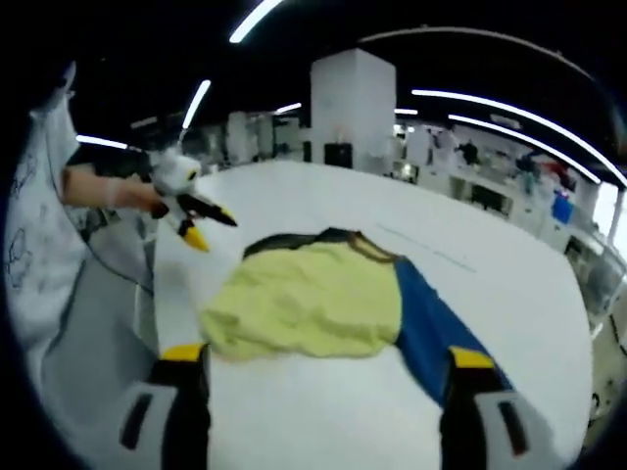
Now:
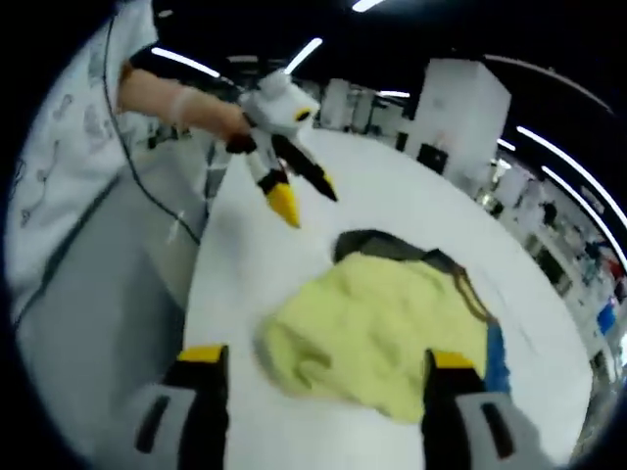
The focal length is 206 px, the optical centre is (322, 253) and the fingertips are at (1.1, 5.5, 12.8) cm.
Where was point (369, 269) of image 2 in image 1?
[264, 262]
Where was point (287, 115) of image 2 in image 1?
[182, 179]
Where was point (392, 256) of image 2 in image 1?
[286, 246]
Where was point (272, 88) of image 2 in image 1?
[167, 163]
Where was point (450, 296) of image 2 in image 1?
[347, 256]
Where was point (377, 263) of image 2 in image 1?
[270, 256]
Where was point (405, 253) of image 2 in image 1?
[298, 241]
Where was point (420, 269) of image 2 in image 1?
[312, 247]
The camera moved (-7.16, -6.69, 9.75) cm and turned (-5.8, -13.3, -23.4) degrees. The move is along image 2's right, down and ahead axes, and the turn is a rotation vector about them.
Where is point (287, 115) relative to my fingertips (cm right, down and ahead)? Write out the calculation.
Match in image 1: (182, 179)
Lens distortion: too large to triangulate
Depth by eye ≈ 20.3 cm
Right of the camera ≈ -4.2 cm
Down from the camera ≈ -16.6 cm
From the fingertips = (right, down, depth) - fingertips = (-4.2, -16.6, 20.3) - (1.1, 5.5, 12.8) = (-5.3, -22.1, 7.5) cm
If I closed now, would that point be between the fingertips? no
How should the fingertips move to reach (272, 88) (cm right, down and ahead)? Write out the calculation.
Match in image 1: (167, 163)
Lens distortion: too large to triangulate
Depth by eye ≈ 17.9 cm
Right of the camera ≈ -5.9 cm
Down from the camera ≈ -19.5 cm
From the fingertips = (right, down, depth) - fingertips = (-5.9, -19.5, 17.9) - (1.1, 5.5, 12.8) = (-7.0, -25.0, 5.1) cm
If I closed now, would that point be between the fingertips? no
